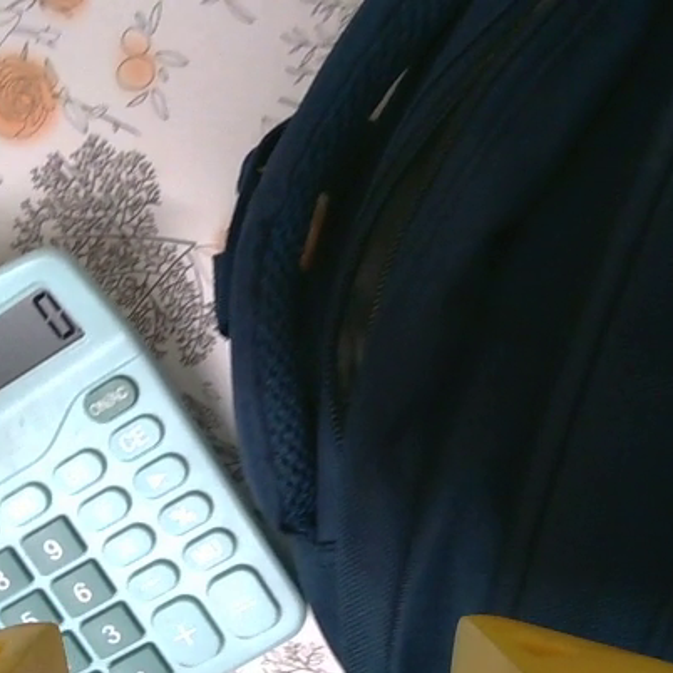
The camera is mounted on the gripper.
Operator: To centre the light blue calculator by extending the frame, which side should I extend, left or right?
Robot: left
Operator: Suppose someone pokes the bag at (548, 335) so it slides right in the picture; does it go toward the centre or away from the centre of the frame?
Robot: away from the centre
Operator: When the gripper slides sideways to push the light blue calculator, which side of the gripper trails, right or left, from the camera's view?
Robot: right
